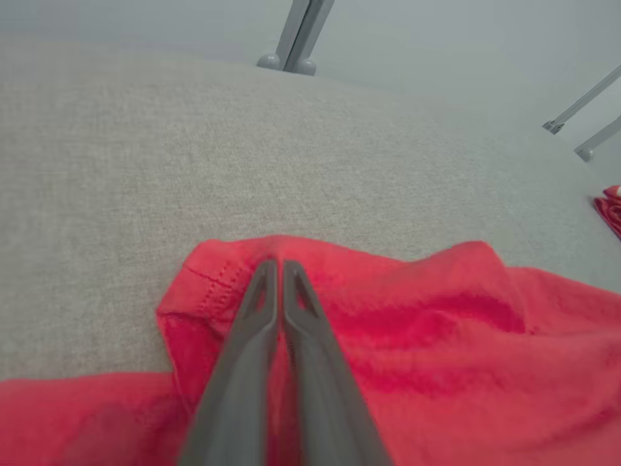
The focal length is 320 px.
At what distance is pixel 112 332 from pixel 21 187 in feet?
0.24

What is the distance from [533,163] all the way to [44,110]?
0.44m

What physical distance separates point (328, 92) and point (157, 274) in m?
0.21

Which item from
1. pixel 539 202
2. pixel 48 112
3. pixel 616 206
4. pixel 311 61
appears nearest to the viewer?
pixel 48 112

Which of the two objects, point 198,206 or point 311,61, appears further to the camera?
point 311,61

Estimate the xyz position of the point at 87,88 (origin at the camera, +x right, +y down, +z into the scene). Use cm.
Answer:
(-12.1, -7.9, 16.3)

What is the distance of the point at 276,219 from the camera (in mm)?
157

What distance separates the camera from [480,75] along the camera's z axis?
0.78 metres

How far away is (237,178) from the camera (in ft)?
0.53

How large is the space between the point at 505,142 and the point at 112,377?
423mm

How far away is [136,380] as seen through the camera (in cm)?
9.2

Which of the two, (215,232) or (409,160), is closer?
(215,232)

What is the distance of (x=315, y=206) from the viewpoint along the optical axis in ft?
0.57

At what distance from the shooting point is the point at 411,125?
294 millimetres

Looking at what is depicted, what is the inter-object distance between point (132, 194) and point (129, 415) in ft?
0.29

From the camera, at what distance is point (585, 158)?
1033 millimetres

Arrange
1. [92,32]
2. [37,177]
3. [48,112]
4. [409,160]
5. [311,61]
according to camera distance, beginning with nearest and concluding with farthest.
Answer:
[37,177] < [48,112] < [409,160] < [92,32] < [311,61]

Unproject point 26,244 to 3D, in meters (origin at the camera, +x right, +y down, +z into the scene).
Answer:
(-0.101, 0.004, 0.103)

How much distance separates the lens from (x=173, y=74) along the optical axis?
0.20 m

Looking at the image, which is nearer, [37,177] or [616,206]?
[37,177]

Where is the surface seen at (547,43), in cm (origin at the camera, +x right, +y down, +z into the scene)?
(54.4, -43.7, 76.2)

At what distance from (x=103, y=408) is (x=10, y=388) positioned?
0.03 meters

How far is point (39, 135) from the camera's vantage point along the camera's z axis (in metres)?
0.13
